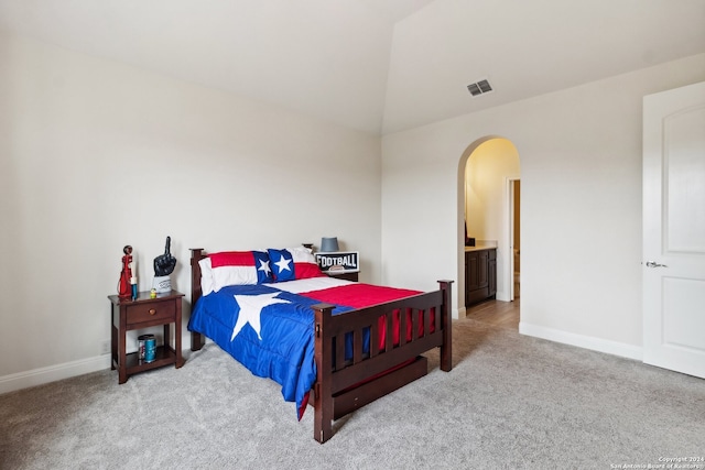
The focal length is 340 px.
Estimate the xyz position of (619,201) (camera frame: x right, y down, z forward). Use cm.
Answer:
(245, -30, 316)

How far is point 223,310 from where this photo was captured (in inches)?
113

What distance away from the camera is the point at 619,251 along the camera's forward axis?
3.17 meters

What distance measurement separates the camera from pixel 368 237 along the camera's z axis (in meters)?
5.13

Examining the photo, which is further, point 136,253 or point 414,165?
point 414,165

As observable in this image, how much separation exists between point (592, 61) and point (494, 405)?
3.04 meters

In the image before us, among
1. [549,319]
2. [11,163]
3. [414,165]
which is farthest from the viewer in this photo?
[414,165]

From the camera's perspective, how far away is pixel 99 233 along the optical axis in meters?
2.89

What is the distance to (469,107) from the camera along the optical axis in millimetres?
4098

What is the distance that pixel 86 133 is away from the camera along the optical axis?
9.28 ft

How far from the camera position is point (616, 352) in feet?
10.4

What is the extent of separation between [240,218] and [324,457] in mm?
2597

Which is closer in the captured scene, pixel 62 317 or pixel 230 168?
pixel 62 317

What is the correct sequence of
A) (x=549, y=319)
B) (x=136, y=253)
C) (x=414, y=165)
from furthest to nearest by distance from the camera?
(x=414, y=165) → (x=549, y=319) → (x=136, y=253)

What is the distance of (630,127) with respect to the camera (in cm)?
309

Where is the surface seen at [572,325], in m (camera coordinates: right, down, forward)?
(2.21, 0.91, 3.47)

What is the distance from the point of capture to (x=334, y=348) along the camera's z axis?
2.04 m

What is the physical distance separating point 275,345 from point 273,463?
0.66m

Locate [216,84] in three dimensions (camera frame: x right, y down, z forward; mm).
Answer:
(-1373, -1523, 3482)

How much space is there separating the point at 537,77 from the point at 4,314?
16.2 ft

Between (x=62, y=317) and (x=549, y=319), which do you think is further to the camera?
(x=549, y=319)

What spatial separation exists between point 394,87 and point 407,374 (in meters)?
3.26

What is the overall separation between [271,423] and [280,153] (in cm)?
292
